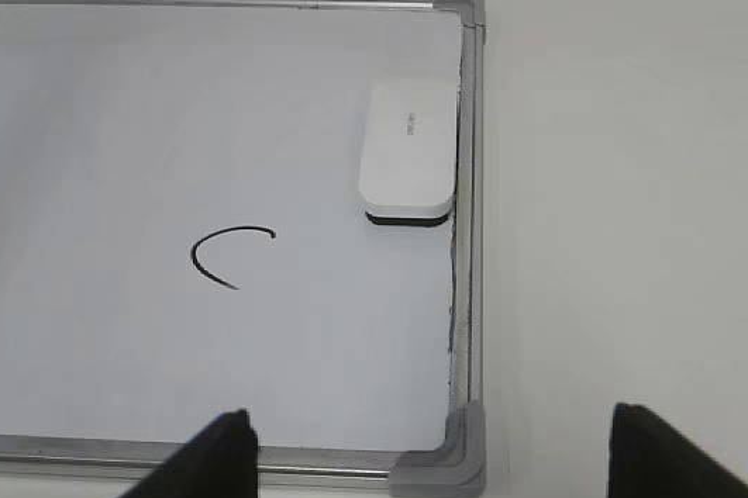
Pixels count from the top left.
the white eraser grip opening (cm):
6
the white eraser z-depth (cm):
45
